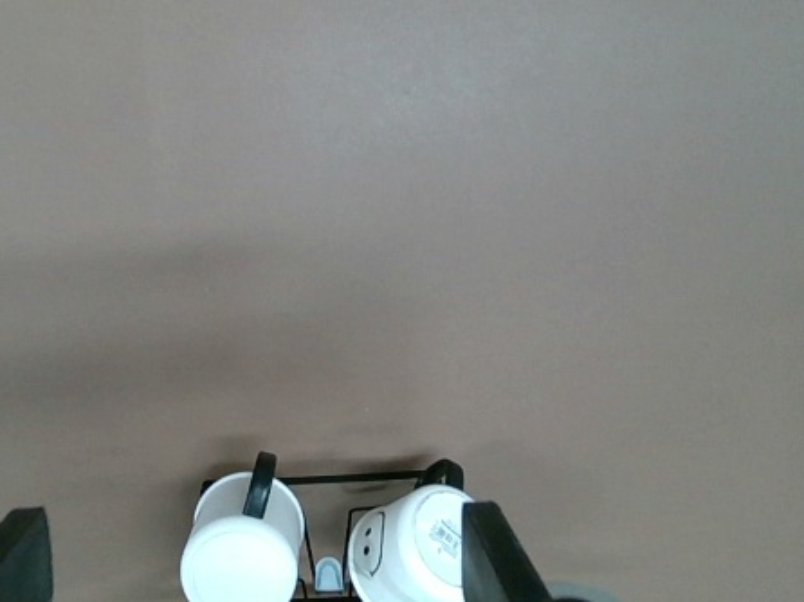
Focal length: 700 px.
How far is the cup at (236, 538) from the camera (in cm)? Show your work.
Physical span ~ 7.9 cm
Edges: (192, 532), (297, 548)
Apparent span = sqrt((297 - 192)**2 + (548 - 532)**2) = 106 px
Distance from the camera = focal length * physical span / apparent span = 700 * 7.9 / 106 = 52.2 cm
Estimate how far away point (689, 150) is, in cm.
60.0
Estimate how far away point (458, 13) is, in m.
0.582
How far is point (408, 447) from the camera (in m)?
0.648
